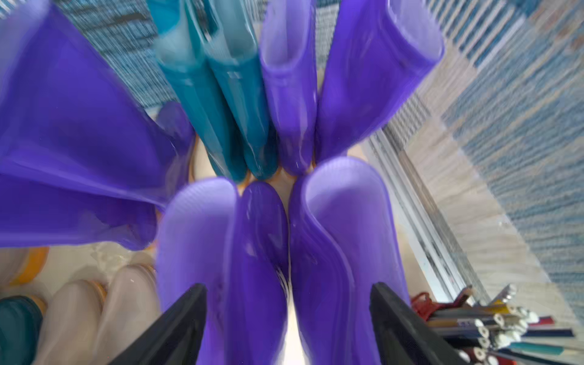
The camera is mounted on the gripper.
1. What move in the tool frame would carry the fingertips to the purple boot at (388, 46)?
Right: 87 mm, up: 106 mm, forward: 152 mm
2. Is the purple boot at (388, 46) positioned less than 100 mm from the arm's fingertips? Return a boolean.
False
